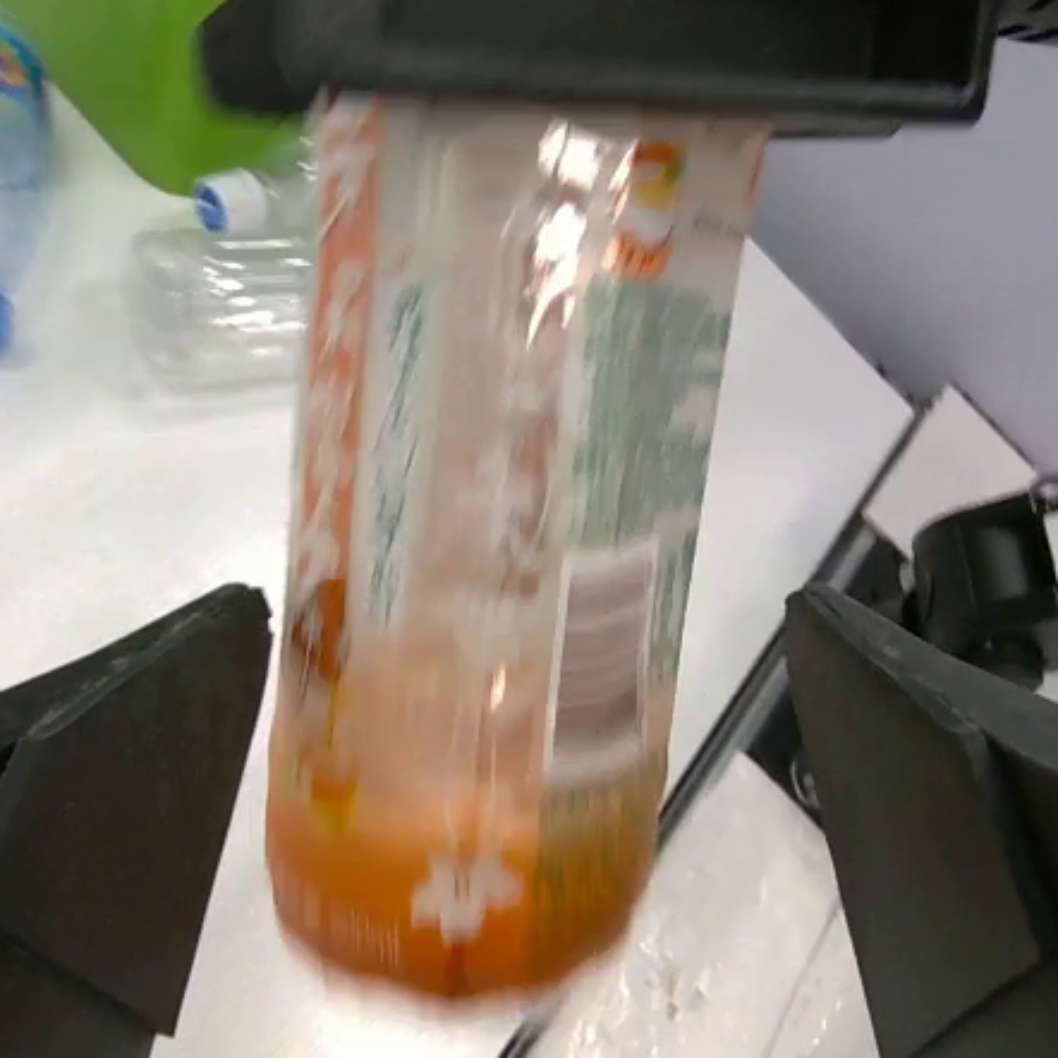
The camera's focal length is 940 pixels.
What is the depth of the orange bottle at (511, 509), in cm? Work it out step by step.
Actual size ~ 10.1 cm
Edge pixels: (476, 994), (541, 113)
Size in pixels = sqrt((541 - 476)**2 + (994 - 113)**2) = 883 px
Depth = focal length * actual size / size in pixels = 940 * 10.1 / 883 = 10.8 cm
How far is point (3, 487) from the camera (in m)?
0.36
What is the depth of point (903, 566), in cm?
58.7
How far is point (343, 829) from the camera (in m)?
0.11
